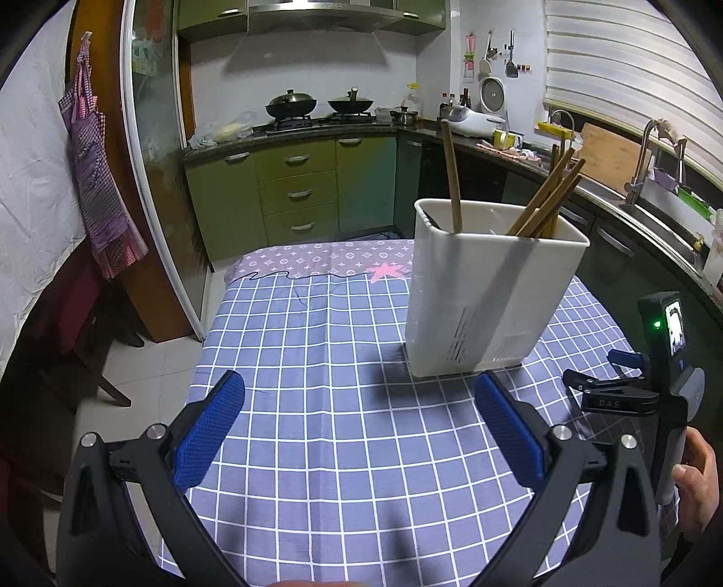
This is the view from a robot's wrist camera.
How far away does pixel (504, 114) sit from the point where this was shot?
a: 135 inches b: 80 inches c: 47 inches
c
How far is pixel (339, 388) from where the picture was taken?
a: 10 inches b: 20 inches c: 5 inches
a
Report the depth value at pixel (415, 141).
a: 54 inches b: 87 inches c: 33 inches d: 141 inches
a
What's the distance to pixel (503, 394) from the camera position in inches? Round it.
3 inches
